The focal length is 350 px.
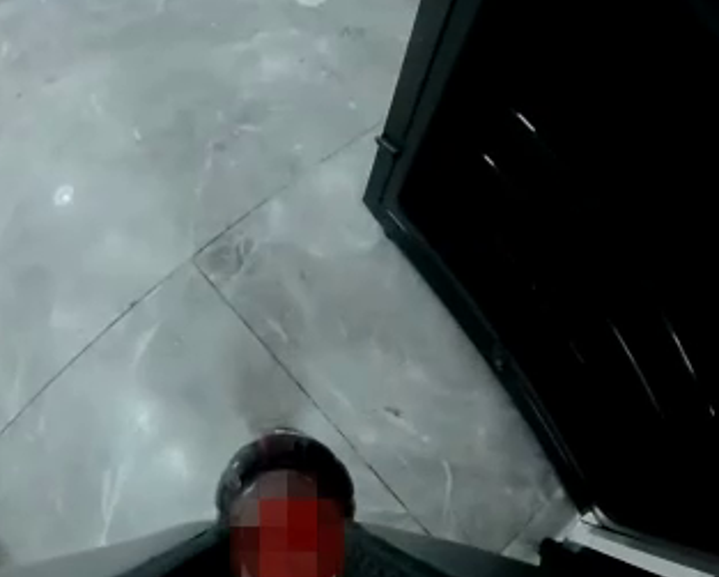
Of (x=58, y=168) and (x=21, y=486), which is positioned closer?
(x=21, y=486)

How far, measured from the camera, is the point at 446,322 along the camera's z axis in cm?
32.4

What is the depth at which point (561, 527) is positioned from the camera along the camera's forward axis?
0.897 feet

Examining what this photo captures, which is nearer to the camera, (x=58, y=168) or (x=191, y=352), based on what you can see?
(x=191, y=352)

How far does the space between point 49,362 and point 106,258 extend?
118 millimetres

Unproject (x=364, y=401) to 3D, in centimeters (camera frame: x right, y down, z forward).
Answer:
(0.6, 9.4, 28.4)

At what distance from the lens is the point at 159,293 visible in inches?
11.36

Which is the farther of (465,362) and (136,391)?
(465,362)

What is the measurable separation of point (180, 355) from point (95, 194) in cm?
21.8

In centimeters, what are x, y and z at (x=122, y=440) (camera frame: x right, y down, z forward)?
(-20.2, 12.6, 23.4)

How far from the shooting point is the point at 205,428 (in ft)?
0.83

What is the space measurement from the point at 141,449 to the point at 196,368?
8.7 centimetres

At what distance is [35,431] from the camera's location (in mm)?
218

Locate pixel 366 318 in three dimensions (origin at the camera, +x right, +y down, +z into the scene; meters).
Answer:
(0.006, 0.026, 0.313)

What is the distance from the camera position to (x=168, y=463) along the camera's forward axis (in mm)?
235

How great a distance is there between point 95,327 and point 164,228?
0.12 m

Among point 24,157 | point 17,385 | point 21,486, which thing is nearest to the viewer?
point 21,486

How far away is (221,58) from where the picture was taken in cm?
42.6

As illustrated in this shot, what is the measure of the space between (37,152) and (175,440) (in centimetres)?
41.2

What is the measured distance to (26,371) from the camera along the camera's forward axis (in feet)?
0.78

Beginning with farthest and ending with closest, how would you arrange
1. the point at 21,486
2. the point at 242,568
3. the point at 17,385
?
the point at 17,385 → the point at 21,486 → the point at 242,568

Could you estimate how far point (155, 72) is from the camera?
1.316 ft

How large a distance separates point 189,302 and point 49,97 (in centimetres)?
42.0
